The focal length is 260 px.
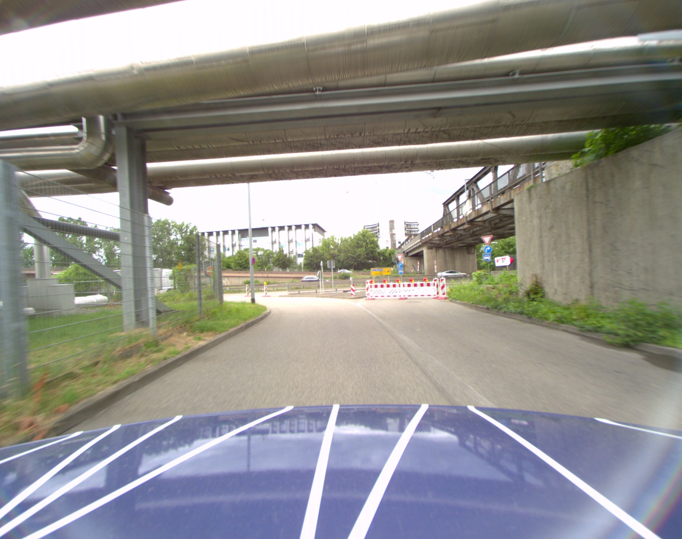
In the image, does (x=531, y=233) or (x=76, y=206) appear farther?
(x=531, y=233)

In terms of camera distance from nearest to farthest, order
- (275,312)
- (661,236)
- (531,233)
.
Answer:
(661,236) → (531,233) → (275,312)

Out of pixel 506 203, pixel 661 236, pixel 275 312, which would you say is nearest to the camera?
pixel 661 236

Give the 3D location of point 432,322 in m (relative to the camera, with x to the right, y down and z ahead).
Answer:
(3.12, 1.80, 9.01)

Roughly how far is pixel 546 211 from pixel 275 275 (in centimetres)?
5224

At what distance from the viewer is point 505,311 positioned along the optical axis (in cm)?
868

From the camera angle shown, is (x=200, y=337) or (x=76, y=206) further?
(x=200, y=337)

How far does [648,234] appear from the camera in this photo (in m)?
5.75

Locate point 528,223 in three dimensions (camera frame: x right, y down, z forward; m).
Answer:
(6.53, -1.58, 9.33)

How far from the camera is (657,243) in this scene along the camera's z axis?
18.4ft

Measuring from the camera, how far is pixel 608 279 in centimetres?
661

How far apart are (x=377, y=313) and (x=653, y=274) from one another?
8.08 m

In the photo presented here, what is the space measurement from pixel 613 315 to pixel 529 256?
3560 millimetres

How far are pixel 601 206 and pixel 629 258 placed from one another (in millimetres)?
1450

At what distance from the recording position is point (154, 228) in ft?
17.7

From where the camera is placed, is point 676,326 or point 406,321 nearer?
point 676,326

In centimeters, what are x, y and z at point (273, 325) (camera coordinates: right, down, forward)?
(-237, 194, 901)

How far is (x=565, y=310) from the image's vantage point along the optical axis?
789cm

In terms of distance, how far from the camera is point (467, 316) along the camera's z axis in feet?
32.1

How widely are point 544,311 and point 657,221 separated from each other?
3195 millimetres

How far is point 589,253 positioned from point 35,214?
1094 cm

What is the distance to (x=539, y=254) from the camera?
888 centimetres

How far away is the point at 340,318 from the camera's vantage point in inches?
395
